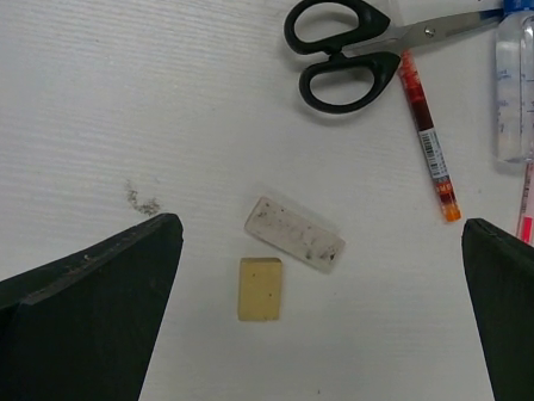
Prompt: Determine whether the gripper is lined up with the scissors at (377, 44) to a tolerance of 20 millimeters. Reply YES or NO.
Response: NO.

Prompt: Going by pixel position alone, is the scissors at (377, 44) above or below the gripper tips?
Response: Above.

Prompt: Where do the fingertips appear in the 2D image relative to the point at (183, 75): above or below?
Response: Below.

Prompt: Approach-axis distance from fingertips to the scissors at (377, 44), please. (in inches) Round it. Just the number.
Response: 5

